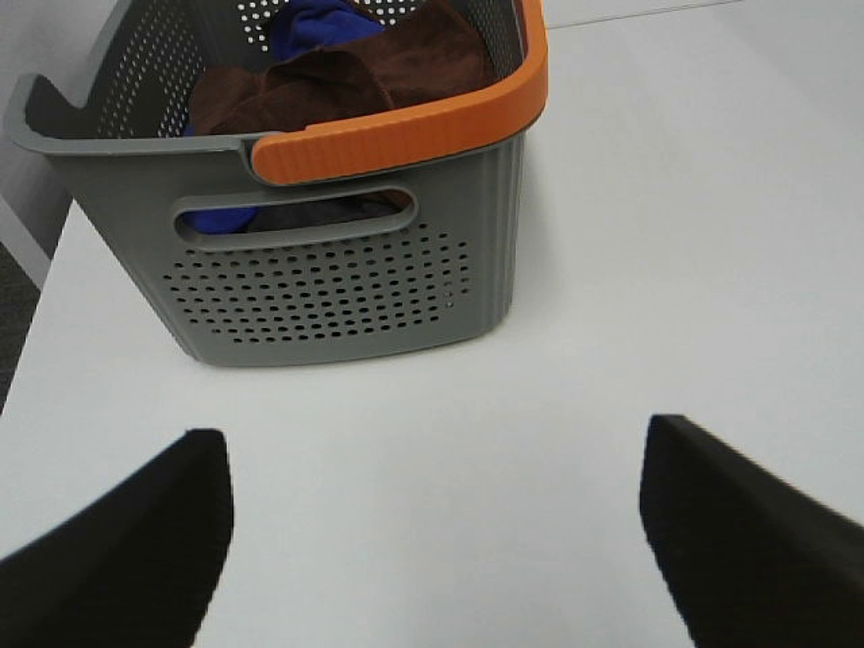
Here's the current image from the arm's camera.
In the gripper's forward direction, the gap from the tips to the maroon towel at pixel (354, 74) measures 0.423 m.
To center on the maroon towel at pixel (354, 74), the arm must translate left.
